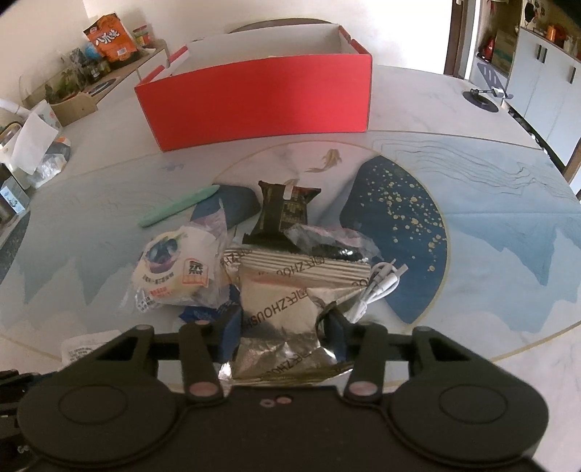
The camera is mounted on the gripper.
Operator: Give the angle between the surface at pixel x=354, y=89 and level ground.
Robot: About 87°
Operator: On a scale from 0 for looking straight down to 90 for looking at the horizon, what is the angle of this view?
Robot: About 36°
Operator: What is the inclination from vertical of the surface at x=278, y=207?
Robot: About 82°
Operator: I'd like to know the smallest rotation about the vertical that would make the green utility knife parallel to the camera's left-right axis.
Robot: About 26°
